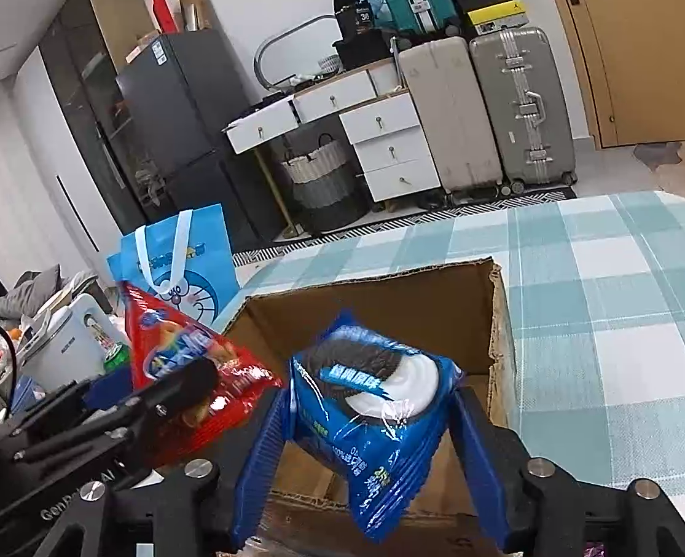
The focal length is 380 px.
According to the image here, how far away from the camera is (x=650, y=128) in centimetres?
167.6

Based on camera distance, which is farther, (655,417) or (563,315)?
(563,315)

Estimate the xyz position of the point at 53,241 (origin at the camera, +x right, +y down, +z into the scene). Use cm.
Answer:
(-298.0, -43.5, 302.5)

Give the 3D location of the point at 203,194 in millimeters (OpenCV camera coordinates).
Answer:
(-1028, -623, 2604)

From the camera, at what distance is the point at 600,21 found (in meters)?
1.460

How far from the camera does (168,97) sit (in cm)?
231.4

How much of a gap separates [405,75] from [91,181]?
286.3cm

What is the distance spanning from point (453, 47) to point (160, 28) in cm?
242.6

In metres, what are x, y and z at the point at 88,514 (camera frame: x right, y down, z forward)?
(-0.054, 0.047, 0.053)

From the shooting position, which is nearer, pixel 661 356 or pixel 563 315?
pixel 661 356

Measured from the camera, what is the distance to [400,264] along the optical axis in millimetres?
524

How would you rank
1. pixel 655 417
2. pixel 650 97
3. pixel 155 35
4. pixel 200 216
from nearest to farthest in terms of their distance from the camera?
pixel 655 417
pixel 200 216
pixel 650 97
pixel 155 35

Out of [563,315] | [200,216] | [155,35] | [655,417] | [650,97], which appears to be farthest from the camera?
[155,35]

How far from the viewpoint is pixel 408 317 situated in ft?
0.899

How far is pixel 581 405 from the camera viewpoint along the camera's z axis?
0.754ft

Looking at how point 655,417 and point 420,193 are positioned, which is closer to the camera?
point 655,417

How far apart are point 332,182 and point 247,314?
7.008ft

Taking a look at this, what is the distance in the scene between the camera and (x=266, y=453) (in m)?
0.086

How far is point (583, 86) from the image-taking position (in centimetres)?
176.8

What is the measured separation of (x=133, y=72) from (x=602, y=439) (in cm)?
325.0

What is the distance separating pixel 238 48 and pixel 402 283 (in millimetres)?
3086

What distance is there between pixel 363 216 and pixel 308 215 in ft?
1.215

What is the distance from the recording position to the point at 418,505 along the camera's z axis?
21.2 cm
